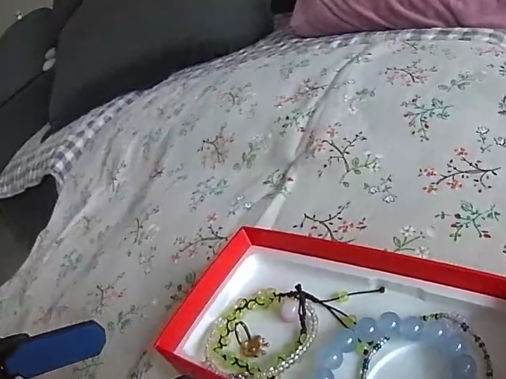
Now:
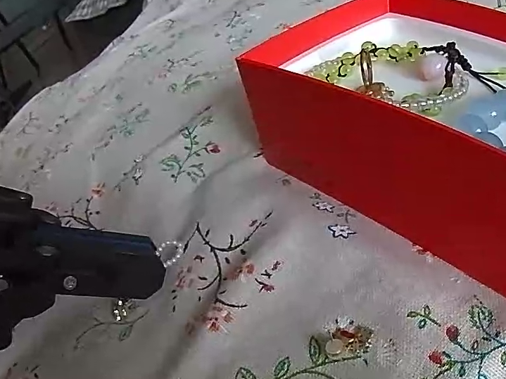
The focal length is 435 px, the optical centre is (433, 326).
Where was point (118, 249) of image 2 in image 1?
moved
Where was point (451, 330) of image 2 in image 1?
out of view
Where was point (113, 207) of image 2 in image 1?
out of view
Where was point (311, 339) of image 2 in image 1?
out of view
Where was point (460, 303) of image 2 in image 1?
out of view
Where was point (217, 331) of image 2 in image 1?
out of view
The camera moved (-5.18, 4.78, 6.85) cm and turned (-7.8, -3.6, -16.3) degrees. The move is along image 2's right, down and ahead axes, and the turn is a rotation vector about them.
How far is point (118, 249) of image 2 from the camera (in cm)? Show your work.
Same point in image 1: it moved, so can't triangulate
Estimated depth: about 11.8 cm
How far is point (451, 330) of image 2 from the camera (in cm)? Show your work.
Same point in image 1: out of view, so can't triangulate
Estimated depth: about 13.7 cm
